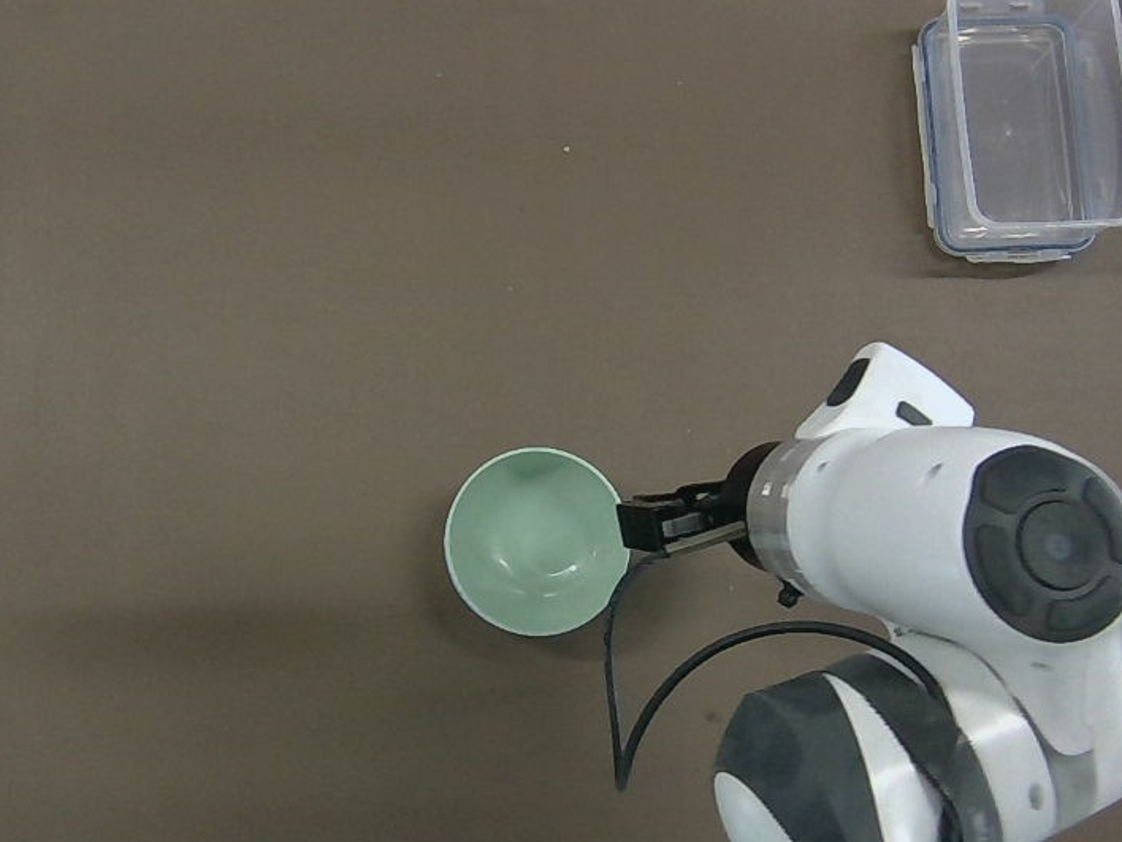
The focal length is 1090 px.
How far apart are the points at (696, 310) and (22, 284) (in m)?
0.543
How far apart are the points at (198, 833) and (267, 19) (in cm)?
64.8
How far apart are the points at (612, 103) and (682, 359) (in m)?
0.218
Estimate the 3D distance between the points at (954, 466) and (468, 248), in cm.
54.3
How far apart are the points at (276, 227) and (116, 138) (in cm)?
15.1
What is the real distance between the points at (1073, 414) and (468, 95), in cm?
54.6
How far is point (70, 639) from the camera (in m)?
0.839
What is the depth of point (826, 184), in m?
0.883
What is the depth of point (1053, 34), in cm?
88.3
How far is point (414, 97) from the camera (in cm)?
88.9
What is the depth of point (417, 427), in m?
0.860
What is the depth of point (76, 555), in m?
0.846
